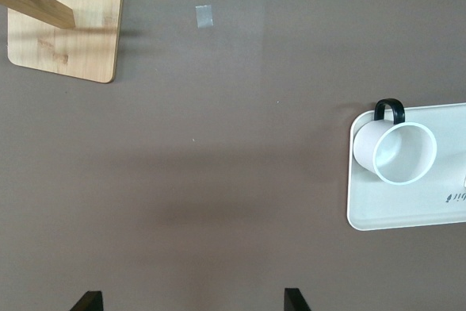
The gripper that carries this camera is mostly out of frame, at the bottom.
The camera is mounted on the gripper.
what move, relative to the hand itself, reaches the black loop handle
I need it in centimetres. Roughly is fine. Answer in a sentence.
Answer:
The move is 28 cm to the right, 15 cm up and 30 cm forward.
